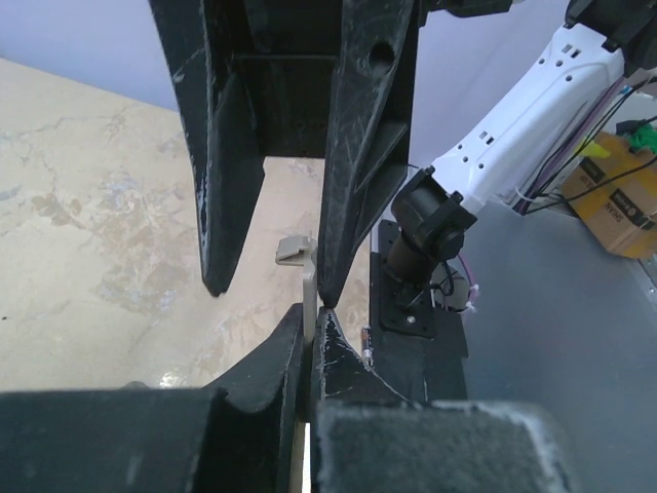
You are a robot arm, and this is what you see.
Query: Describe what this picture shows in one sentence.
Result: Black gripper jaws hold a thin pale piece above a stained beige surface, with a white and black robot arm and a cardboard box off to the right.
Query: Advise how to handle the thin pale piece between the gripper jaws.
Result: Grip it gently and avoid bending it.
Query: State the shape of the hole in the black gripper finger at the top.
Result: Round
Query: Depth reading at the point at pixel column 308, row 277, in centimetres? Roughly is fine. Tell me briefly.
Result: 11 centimeters from the camera.
